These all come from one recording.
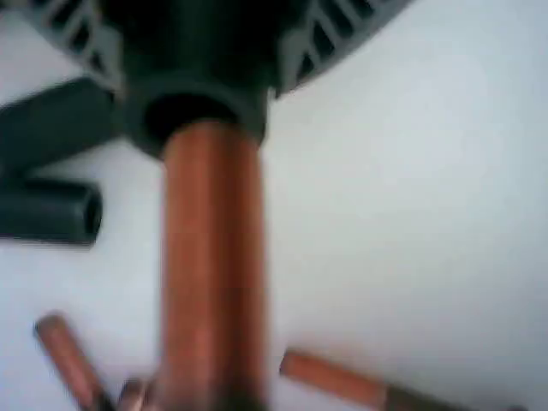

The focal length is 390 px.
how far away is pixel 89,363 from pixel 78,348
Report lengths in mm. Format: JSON {"result_mm": 9}
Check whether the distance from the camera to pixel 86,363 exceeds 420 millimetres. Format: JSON {"result": false}
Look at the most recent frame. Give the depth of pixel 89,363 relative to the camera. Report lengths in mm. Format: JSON {"result_mm": 178}
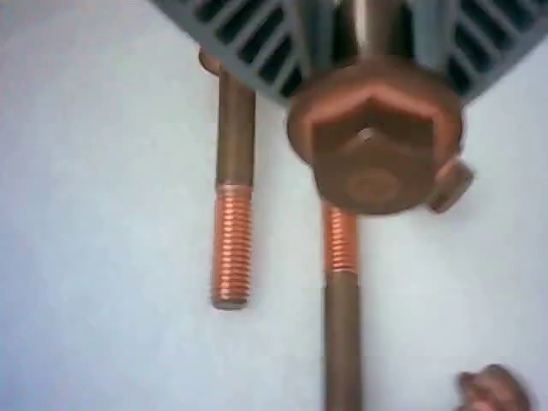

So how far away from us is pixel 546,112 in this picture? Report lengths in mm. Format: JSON {"result_mm": 194}
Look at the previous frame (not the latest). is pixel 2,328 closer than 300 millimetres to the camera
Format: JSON {"result": true}
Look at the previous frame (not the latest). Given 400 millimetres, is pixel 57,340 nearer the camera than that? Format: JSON {"result": true}
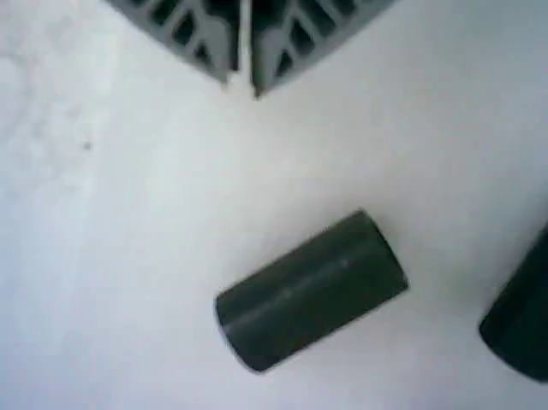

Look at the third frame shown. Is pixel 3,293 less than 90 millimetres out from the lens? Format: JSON {"result": false}
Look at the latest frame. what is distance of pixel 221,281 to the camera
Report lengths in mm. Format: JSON {"result_mm": 174}
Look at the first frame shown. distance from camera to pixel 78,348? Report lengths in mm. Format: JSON {"result_mm": 179}
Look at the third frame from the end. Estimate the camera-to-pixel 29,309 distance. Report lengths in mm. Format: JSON {"result_mm": 188}
